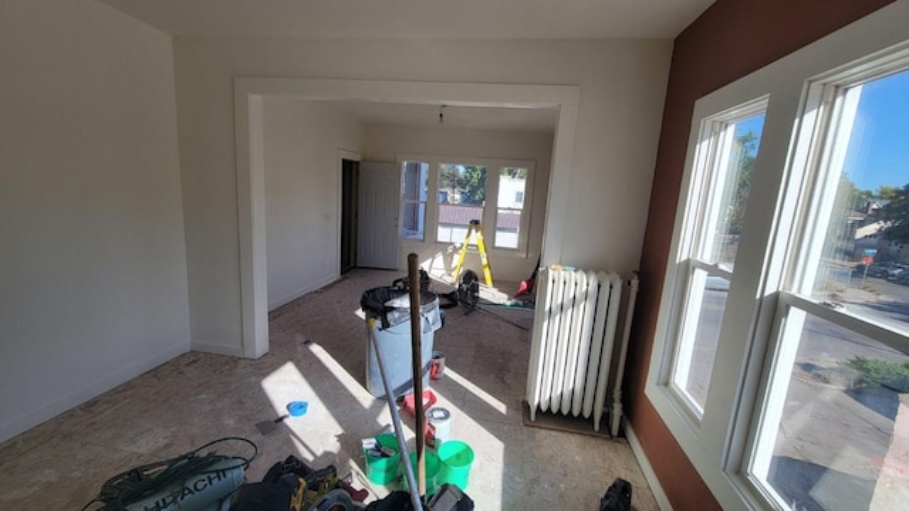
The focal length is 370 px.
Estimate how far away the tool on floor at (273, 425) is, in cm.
228.1
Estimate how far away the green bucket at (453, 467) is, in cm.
186.6
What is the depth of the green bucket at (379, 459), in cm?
186.2
